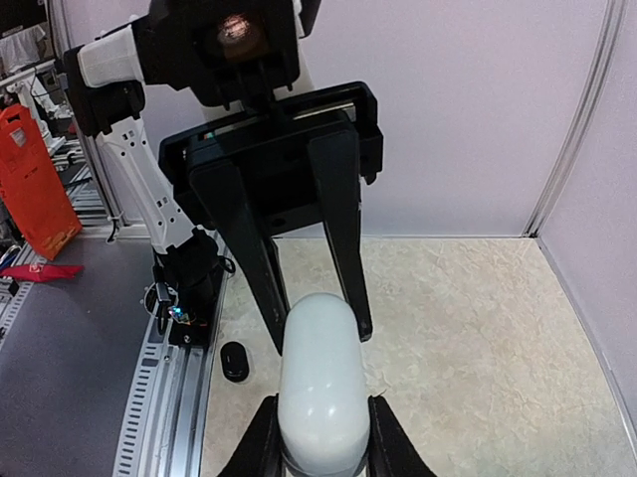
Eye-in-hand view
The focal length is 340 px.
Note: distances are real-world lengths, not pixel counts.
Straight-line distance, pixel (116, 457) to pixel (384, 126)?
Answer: 69.7 cm
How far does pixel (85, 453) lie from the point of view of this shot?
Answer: 34.3 cm
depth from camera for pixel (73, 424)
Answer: 37.1 cm
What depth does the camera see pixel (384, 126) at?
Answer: 59.0 cm
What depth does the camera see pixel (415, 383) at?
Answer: 47.1 cm
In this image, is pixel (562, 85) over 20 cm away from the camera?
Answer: yes
